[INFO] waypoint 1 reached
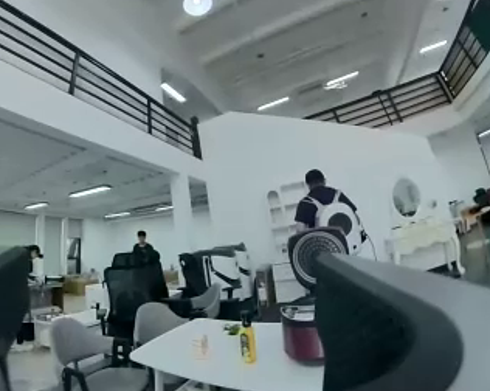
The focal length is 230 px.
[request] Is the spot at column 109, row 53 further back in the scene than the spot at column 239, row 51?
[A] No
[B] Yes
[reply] [A]
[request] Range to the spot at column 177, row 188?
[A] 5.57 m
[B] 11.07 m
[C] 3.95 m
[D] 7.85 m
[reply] [C]
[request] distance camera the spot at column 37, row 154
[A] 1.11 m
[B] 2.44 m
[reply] [B]
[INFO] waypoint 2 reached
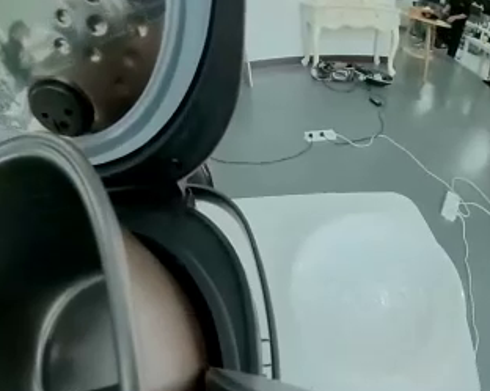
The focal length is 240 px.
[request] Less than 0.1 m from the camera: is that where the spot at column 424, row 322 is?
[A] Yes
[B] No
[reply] [B]
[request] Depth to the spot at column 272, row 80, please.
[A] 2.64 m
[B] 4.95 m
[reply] [A]
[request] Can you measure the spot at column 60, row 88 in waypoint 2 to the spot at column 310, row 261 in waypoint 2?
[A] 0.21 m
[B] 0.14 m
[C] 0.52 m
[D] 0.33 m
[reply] [D]
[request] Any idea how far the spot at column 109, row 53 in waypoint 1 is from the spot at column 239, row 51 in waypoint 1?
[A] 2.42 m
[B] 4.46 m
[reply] [B]
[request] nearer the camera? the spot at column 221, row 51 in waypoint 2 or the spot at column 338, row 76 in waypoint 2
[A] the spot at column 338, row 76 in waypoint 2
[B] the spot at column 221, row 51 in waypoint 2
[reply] [B]
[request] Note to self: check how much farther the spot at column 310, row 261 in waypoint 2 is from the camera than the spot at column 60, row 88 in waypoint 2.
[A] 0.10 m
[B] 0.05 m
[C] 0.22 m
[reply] [C]
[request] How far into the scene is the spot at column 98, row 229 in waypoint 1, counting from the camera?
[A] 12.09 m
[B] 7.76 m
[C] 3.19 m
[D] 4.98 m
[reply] [B]
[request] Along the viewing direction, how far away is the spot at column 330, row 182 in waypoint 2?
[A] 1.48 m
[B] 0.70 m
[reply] [A]
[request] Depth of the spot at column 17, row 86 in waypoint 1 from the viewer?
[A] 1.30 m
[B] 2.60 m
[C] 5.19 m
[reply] [A]
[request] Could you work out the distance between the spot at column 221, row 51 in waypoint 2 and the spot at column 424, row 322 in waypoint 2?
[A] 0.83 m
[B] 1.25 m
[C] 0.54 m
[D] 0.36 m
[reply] [D]
